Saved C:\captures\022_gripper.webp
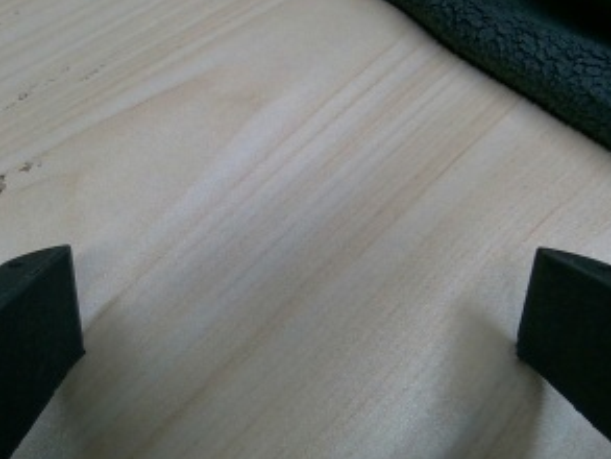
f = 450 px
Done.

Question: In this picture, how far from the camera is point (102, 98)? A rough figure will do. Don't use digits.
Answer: Twelve centimetres.

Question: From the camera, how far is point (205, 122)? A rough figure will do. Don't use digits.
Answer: Twelve centimetres.

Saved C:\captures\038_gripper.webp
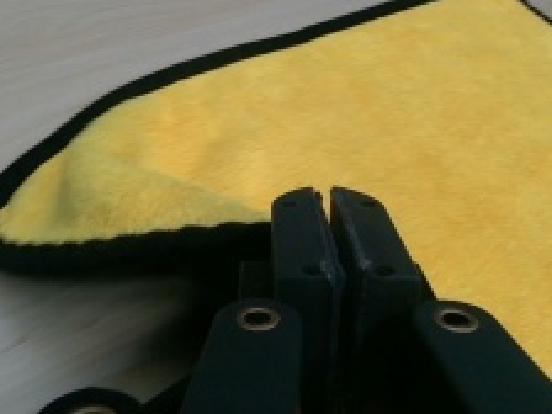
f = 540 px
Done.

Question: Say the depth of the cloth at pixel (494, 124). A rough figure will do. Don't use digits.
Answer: Twenty-seven centimetres.

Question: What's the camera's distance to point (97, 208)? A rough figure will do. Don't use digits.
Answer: Seventeen centimetres.

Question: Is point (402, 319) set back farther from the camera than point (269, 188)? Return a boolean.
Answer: False

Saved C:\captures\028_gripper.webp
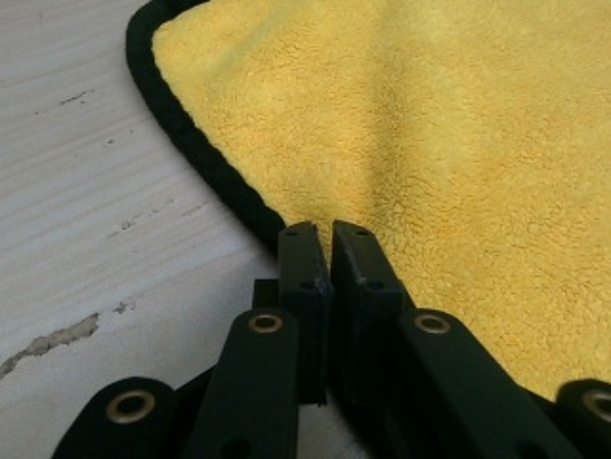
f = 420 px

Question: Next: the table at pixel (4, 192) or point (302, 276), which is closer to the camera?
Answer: Point (302, 276).

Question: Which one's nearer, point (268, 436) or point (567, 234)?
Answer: Point (268, 436).

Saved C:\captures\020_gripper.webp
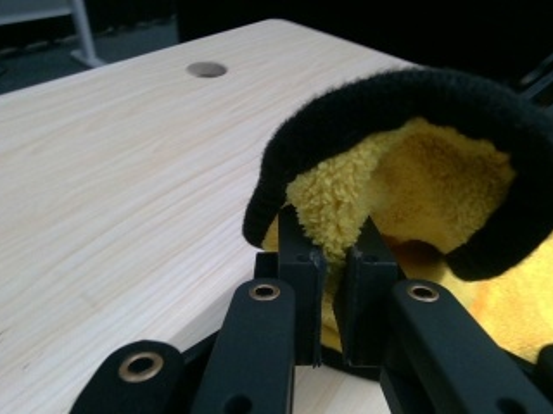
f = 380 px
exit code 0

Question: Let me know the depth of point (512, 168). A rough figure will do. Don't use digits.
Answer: Eight centimetres.

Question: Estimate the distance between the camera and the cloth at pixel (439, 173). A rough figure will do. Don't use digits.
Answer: Ten centimetres.

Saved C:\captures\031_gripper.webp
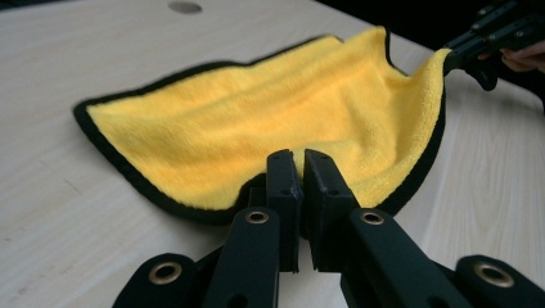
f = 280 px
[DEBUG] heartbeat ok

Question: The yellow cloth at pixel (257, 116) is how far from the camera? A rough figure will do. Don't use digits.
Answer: Twenty-five centimetres.

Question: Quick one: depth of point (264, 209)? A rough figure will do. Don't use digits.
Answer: Seven centimetres.

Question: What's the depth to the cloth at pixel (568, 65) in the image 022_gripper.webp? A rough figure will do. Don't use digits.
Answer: Thirteen centimetres.

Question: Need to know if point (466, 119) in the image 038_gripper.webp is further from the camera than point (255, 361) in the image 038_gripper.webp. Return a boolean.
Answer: True

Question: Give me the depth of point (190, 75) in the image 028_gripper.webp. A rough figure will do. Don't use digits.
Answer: Fifteen centimetres.

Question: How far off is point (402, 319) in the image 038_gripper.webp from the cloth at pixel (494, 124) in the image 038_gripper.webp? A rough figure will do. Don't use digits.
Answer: Twenty-two centimetres.

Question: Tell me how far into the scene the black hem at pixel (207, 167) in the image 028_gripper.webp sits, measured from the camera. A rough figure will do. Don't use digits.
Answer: Thirteen centimetres.

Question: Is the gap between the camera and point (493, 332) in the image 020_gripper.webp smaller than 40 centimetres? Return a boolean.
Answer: True

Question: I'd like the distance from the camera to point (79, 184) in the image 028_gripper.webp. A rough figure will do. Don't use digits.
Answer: Thirteen centimetres.

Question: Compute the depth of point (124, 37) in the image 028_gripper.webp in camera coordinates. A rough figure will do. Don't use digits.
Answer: Sixteen centimetres.

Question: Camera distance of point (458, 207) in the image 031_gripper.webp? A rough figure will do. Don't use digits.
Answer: Twenty-four centimetres.

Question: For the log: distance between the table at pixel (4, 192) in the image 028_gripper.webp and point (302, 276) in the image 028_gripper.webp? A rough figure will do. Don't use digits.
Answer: Ten centimetres.

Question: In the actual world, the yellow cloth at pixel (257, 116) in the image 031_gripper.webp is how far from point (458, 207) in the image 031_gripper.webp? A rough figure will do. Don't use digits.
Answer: Nineteen centimetres.

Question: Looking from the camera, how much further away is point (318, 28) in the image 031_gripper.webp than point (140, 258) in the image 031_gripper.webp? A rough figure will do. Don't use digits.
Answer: Thirty centimetres.

